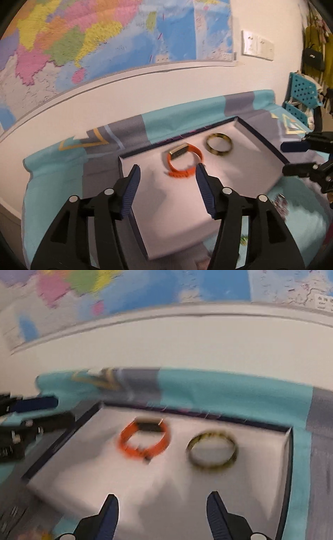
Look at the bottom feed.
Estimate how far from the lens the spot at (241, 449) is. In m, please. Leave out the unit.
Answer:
0.243
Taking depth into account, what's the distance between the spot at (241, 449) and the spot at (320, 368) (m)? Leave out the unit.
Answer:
0.172
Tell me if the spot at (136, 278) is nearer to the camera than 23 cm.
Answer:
no
